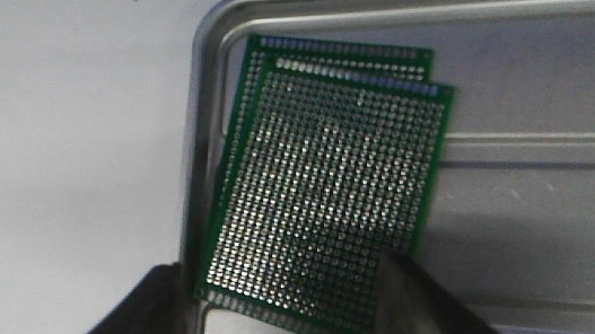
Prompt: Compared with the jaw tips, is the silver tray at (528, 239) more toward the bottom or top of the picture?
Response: top

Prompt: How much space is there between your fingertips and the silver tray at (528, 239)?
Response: ~3in

